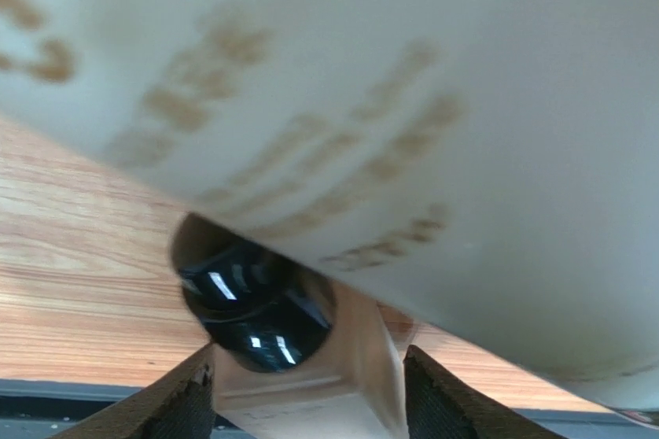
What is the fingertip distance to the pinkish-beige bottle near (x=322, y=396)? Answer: about 0.052m
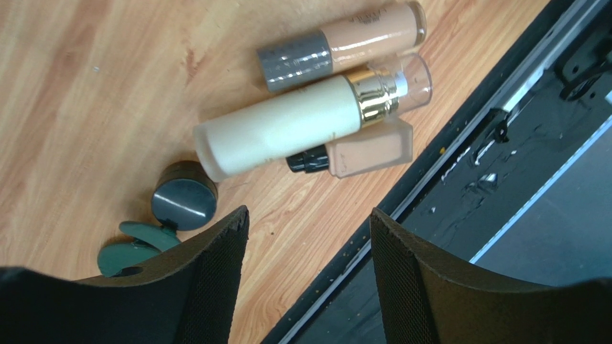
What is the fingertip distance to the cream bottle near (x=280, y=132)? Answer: about 0.078m
